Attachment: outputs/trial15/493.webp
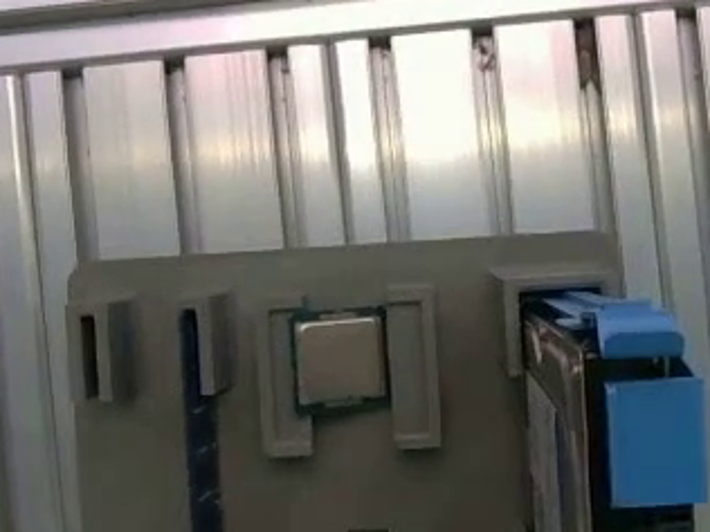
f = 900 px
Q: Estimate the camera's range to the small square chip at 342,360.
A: 329 millimeters
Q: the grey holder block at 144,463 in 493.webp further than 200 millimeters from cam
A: yes
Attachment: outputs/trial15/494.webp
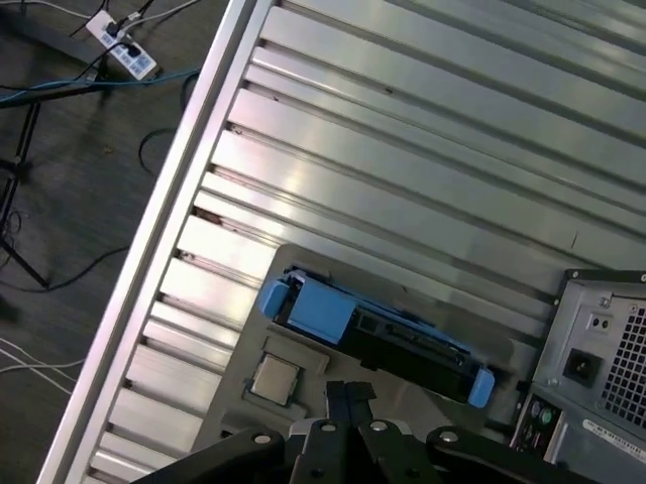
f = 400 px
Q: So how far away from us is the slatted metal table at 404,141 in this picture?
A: 352 millimeters
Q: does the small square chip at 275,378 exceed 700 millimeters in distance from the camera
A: no
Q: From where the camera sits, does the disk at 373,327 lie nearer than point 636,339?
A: yes
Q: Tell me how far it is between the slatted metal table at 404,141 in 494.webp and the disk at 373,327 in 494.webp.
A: 214 millimeters
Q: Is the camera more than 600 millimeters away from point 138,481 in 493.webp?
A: no
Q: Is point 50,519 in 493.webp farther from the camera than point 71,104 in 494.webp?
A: no
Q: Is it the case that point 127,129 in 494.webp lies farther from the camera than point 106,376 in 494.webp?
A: yes
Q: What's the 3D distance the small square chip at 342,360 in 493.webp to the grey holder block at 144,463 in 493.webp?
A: 85 millimeters
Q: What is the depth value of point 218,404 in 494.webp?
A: 332 millimeters
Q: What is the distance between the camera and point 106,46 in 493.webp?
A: 353 millimeters
